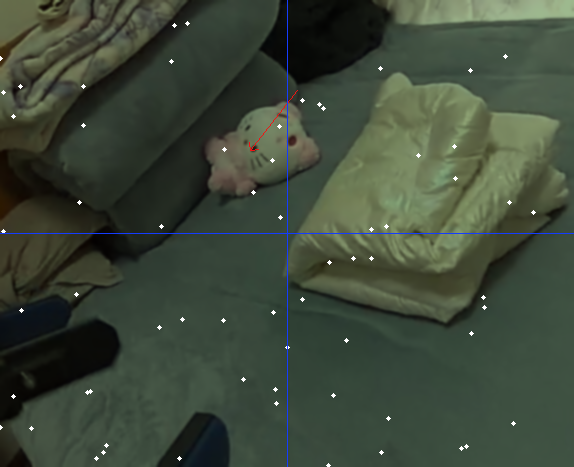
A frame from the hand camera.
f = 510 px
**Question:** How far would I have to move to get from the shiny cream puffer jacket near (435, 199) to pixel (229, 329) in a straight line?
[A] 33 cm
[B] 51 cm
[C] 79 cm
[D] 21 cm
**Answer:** A

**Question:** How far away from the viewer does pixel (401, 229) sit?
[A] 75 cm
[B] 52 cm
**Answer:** B

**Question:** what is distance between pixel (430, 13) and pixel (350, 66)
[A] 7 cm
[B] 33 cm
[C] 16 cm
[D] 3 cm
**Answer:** B

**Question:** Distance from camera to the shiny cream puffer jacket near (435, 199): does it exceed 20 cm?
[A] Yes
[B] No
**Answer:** A

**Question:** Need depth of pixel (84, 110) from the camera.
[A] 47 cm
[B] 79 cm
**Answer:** B

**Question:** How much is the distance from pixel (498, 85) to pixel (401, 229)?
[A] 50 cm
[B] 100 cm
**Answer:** A

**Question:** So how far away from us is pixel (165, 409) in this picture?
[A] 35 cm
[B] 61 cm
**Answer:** B

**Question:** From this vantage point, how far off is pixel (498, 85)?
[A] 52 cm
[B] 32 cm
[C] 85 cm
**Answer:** C

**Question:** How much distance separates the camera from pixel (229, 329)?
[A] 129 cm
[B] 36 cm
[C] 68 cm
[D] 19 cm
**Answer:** C

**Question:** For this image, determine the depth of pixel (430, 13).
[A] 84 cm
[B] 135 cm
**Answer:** B

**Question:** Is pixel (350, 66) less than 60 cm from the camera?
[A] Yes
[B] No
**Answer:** B

